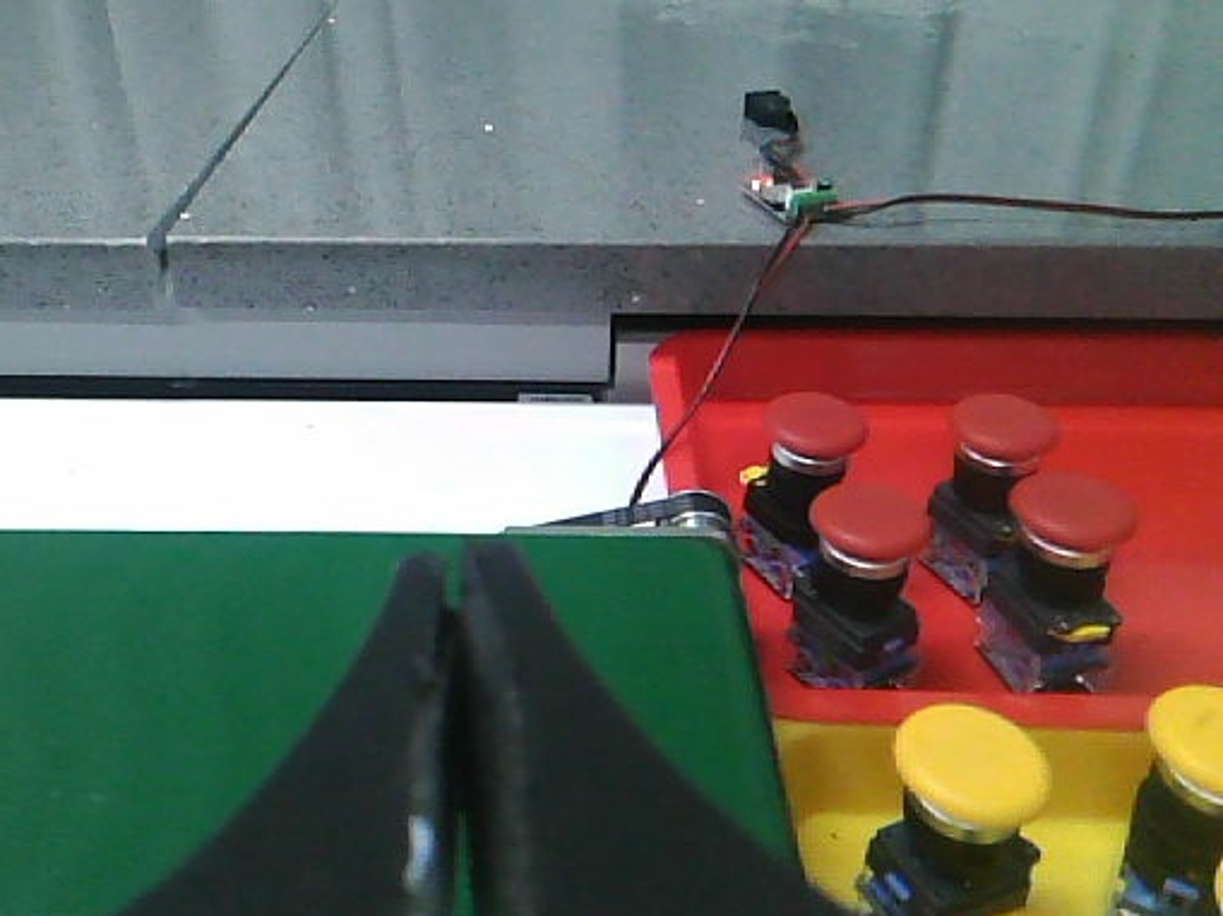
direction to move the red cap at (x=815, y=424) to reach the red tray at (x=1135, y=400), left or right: right
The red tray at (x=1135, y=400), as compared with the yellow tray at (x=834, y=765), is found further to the right in the image.
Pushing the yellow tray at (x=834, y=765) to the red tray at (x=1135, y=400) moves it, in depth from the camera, farther
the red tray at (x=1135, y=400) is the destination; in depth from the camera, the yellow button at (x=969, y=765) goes farther
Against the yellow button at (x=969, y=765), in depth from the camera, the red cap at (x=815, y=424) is farther.
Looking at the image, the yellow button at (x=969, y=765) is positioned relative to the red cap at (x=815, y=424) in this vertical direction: down.
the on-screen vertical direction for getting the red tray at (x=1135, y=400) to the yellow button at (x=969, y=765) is down
